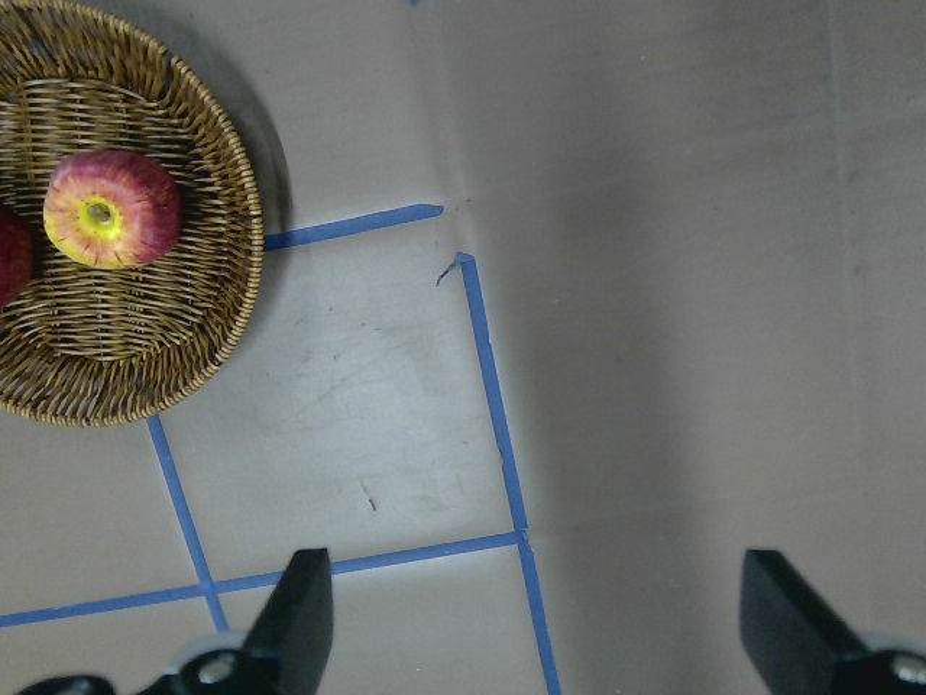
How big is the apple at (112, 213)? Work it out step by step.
Actual size ~ 6.5 cm
Opposite edges: (112, 149), (112, 268)
Apparent size = 268 - 149 = 119 px
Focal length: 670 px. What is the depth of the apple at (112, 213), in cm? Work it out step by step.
Distance = focal length * actual size / apparent size = 670 * 6.5 / 119 = 36.6 cm
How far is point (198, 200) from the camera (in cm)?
42.6
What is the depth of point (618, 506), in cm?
47.2
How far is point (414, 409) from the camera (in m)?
0.46
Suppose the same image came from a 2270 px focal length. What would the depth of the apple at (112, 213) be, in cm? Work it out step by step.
Distance = focal length * actual size / apparent size = 2270 * 6.5 / 119 = 124.0 cm
